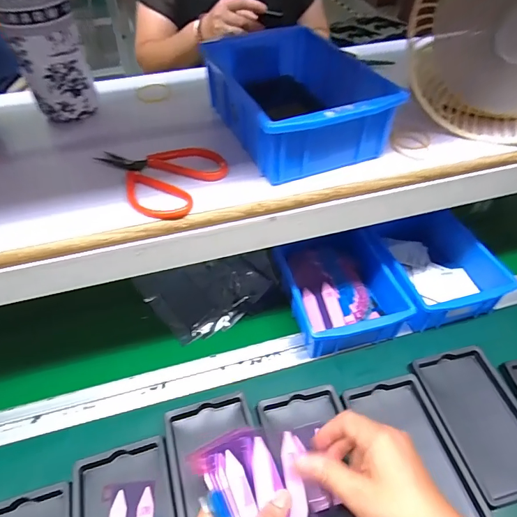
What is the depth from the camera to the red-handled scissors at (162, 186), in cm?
36.2
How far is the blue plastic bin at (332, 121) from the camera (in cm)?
40.3
